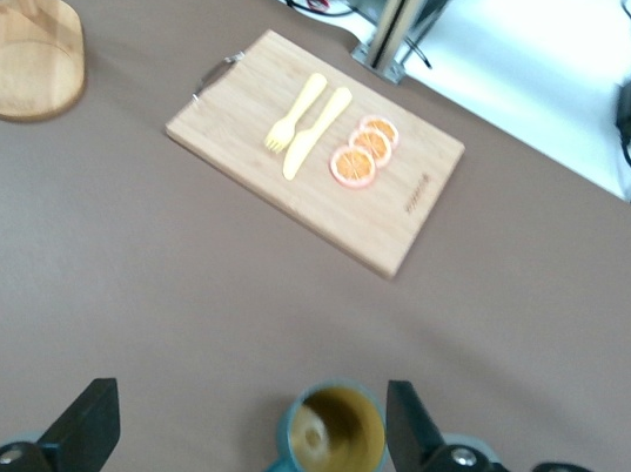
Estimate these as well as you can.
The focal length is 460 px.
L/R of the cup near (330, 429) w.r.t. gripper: right
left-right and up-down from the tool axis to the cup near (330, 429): right 6 cm; down 15 cm
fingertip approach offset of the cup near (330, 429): 27 cm
